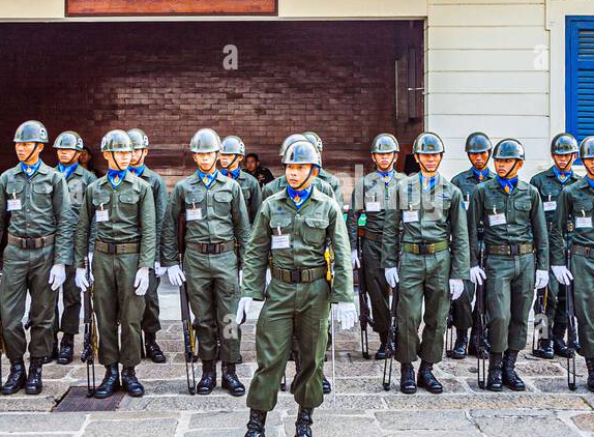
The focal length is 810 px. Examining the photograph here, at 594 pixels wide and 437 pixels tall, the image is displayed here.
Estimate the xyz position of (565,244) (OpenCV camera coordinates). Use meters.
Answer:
(2.37, 0.23, 6.90)

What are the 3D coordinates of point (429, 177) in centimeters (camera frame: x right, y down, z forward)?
(114, -35, 681)

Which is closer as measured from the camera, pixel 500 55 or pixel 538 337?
pixel 538 337

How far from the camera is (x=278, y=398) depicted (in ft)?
21.4

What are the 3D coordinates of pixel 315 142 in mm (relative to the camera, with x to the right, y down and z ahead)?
(156, -616, 6599)

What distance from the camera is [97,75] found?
50.9 ft

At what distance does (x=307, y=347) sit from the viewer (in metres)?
5.16

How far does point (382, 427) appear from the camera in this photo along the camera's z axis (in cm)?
563

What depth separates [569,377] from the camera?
21.6ft

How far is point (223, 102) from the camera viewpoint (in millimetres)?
15124

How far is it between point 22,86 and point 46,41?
960mm

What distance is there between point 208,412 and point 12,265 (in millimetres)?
2060

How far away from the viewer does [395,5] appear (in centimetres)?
967

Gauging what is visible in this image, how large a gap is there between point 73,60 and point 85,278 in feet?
31.3

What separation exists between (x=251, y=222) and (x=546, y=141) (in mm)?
3748

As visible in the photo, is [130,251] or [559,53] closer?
[130,251]

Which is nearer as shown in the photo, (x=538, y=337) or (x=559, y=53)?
(x=538, y=337)

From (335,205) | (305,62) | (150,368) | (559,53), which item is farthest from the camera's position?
(305,62)

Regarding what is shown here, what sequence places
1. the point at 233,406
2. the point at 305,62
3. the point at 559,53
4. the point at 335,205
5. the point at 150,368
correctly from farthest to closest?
the point at 305,62 → the point at 559,53 → the point at 150,368 → the point at 233,406 → the point at 335,205

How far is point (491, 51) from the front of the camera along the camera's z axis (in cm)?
949

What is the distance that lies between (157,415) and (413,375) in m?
2.15

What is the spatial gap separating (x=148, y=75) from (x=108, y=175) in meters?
8.76

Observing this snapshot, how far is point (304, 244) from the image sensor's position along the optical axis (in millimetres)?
5168
